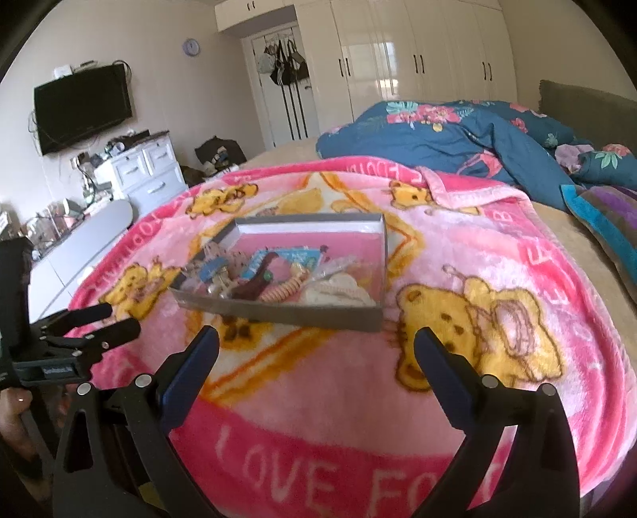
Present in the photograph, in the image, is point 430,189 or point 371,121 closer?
point 430,189

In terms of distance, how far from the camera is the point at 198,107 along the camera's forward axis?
6.305ft

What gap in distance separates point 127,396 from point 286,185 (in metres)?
0.686

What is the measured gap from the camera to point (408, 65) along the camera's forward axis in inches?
70.50

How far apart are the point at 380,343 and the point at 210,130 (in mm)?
2733

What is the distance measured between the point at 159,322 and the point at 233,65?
3396mm

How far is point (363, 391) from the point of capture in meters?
0.200

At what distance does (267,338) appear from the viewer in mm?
271

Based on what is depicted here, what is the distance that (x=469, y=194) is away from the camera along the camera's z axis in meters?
0.446

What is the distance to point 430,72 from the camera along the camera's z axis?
1765 millimetres

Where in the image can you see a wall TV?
(82, 114)

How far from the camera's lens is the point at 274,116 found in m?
3.033

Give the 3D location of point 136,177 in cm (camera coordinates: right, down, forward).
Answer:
(-111.6, -51.9, 114.3)

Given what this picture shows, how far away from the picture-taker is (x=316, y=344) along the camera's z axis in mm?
257

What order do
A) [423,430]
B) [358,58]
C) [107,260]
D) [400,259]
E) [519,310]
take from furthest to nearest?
[358,58] → [107,260] → [400,259] → [519,310] → [423,430]

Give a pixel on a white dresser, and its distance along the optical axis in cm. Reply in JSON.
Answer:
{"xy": [147, 171], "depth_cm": 122.2}

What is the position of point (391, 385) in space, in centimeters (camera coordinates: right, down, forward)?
(7.0, 11.5, 20.0)

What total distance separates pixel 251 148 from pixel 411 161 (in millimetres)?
2990
